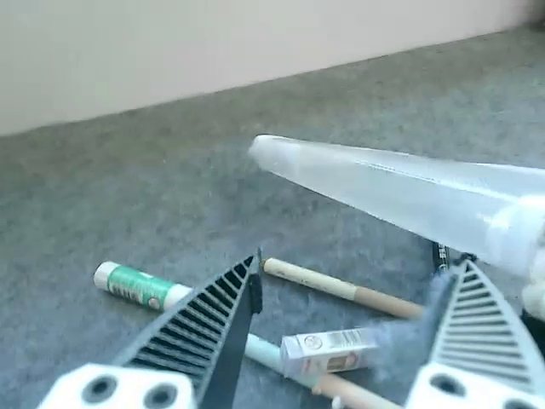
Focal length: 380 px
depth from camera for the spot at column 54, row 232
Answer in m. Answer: Relative to the camera, the spot at column 54, row 232 sits at a depth of 0.340m.
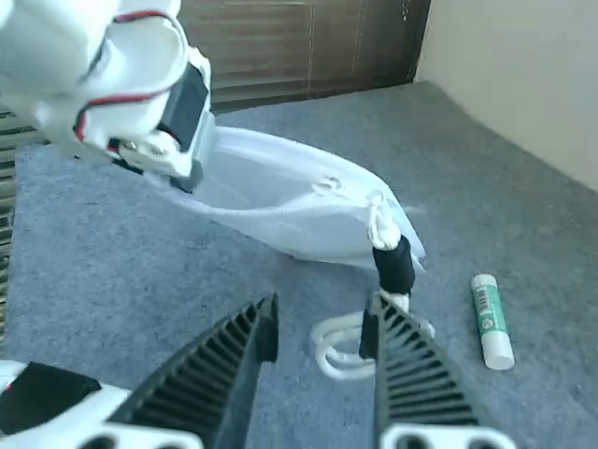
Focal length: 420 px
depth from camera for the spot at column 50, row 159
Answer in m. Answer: Relative to the camera, the spot at column 50, row 159 sits at a depth of 0.503m.
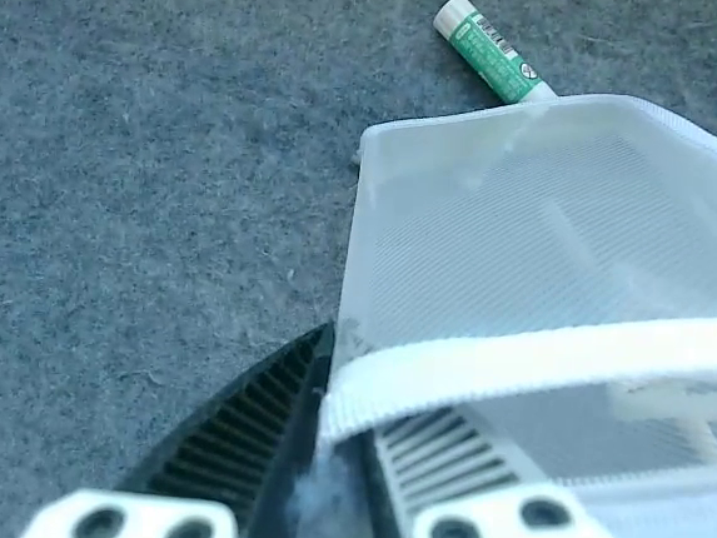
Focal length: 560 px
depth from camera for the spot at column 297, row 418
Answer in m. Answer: Relative to the camera, the spot at column 297, row 418 sits at a depth of 0.099m.
